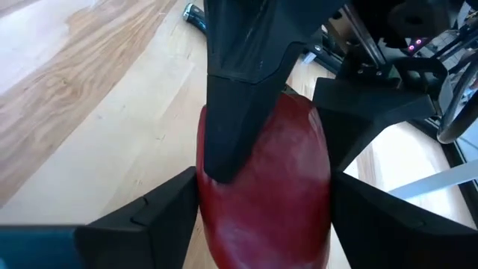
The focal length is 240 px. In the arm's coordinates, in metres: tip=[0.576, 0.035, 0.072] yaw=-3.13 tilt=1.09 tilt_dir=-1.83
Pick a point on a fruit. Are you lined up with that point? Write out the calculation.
Fruit: pixel (266, 179)
Spot straight below the gripper: (263, 177)
Error right in the image ≈ -0.011 m
Error up in the image ≈ -0.013 m
Image right, in the arm's axes = (cos(yaw), sin(yaw)) = (cos(-3.13), sin(-3.13)) = (-1.000, -0.012)
Image up, in the arm's axes = (-sin(yaw), cos(yaw)) = (0.012, -1.000)
Move = error right × image right + error up × image up = -0.011 × (-1.000, -0.012) + (-0.013) × (0.012, -1.000) = (0.011, 0.013) m
New position = tip + move = (0.576, 0.035) + (0.011, 0.013) = (0.587, 0.048) m
Distance to move = √(0.011² + 0.013²) = 0.017 m
Lined up (within 0.02 m)? 0.017 < 0.02, so yes
